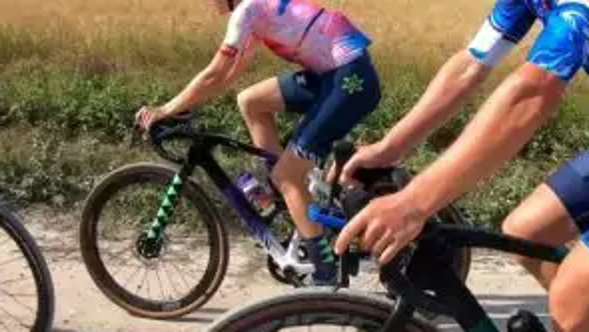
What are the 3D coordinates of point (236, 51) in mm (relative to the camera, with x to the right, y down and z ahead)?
(-322, -653, 4834)

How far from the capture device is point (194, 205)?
5.33 meters

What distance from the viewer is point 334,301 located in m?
2.64

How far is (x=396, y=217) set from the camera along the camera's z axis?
226 cm

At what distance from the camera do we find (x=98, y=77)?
32.7 ft

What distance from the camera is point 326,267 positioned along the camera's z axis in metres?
4.98

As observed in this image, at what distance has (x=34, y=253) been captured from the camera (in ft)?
14.4

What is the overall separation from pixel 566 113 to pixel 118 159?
5.08 metres

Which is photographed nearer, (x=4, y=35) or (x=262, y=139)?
(x=262, y=139)

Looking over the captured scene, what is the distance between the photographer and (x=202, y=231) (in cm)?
583

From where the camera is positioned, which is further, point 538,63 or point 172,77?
point 172,77

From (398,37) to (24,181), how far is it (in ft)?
29.1

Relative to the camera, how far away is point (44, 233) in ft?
21.3

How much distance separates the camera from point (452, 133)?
9.08 m

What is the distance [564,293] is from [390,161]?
0.77m

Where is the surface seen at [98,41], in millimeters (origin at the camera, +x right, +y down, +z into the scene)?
(-2683, -1731, 11987)

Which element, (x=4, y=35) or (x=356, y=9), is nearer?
(x=4, y=35)

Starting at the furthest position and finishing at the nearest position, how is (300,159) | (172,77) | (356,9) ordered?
(356,9), (172,77), (300,159)

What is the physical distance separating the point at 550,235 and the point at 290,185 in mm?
2205

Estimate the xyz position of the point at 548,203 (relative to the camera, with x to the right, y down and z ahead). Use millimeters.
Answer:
(933, 136, 3030)

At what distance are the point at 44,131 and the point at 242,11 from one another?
4.05m

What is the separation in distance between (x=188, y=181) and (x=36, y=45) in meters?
7.11

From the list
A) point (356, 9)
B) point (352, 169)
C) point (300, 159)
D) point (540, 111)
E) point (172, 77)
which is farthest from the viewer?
point (356, 9)
